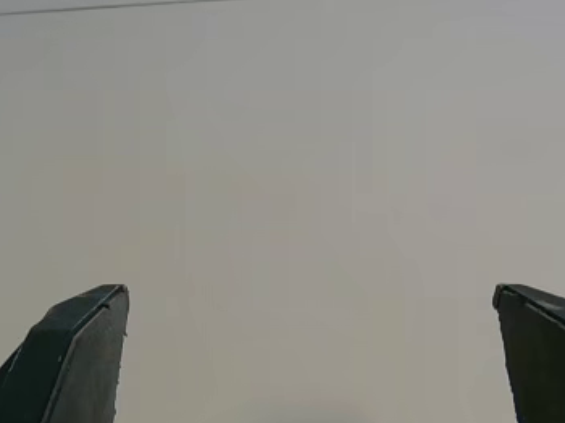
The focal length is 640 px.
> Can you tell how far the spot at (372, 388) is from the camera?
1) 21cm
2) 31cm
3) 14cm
1
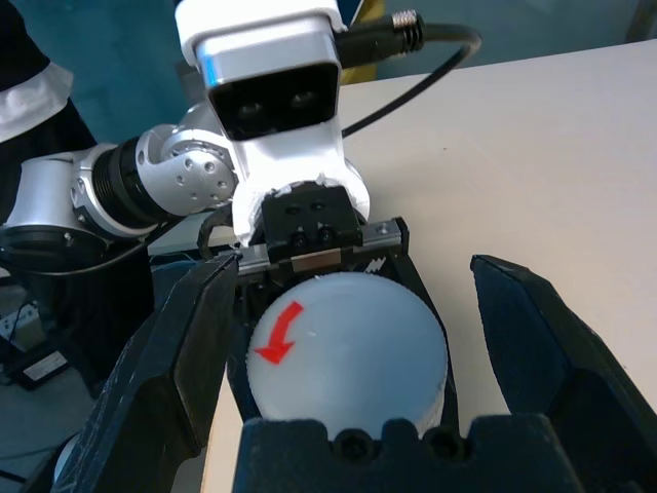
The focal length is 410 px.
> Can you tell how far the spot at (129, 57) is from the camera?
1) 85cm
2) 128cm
2
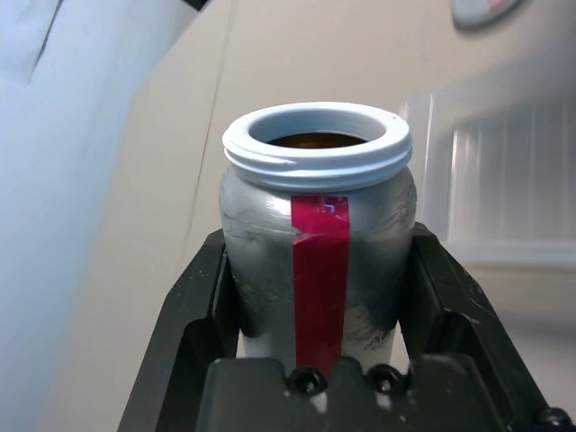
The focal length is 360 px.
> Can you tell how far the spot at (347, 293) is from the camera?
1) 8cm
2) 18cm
1
